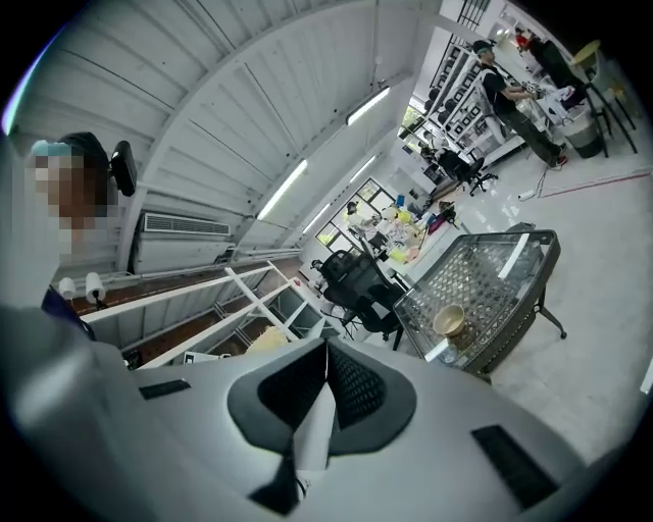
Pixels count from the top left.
closer to camera (pixel (291, 236) vs pixel (220, 155))	Pixel (220, 155)
pixel (207, 270)/pixel (383, 137) farther from lens	Pixel (383, 137)
pixel (383, 137)–pixel (311, 295) distance	4.67 m
